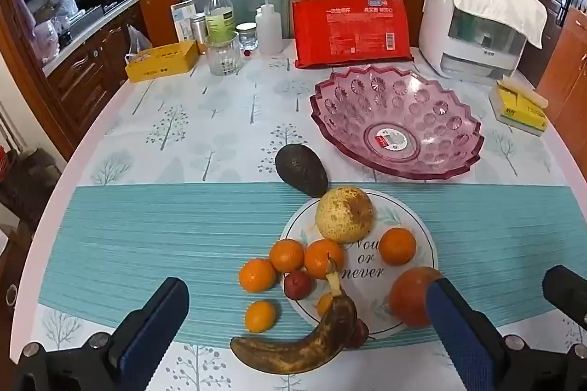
Measured across, the dark avocado comes to fifty-four millimetres.
Taking its longest dimension, the dark avocado measures about seventy-nine millimetres.
In this image, the depth of the yellow tissue box at (176, 57) is roughly five hundred seventy-five millimetres.
The estimated distance from the dark avocado at (299, 165) to the yellow tissue box at (176, 57) is four hundred seventy-seven millimetres.
